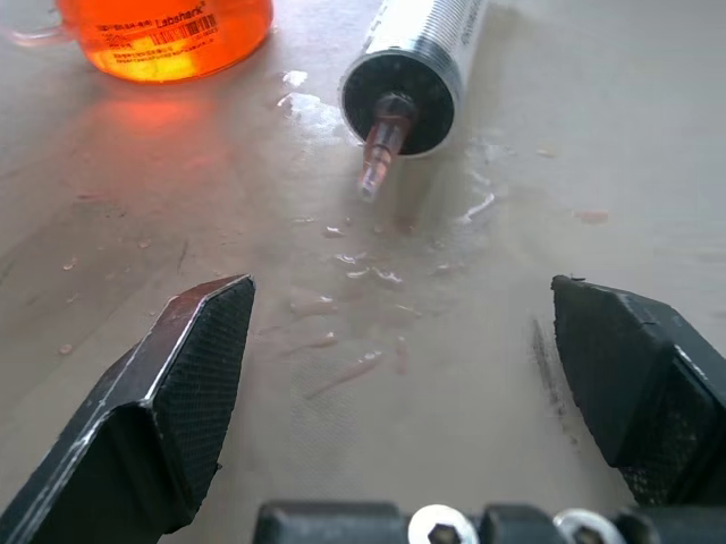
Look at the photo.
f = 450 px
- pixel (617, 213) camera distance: 12.6 cm
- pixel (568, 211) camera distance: 12.8 cm
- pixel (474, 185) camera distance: 13.7 cm
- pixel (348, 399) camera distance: 10.1 cm
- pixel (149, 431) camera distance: 6.0 cm
